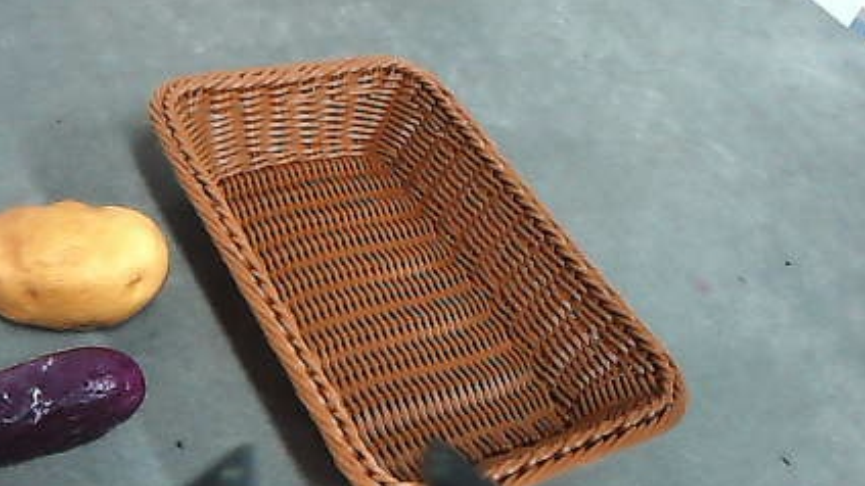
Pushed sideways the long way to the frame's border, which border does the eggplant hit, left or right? right
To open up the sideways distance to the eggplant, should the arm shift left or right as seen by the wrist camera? right
